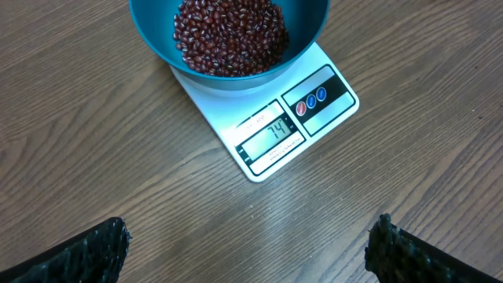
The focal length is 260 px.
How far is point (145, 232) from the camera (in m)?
0.265
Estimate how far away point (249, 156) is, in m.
0.267
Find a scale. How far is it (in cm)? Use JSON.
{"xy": [271, 122], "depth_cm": 27.2}
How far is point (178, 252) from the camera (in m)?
0.262
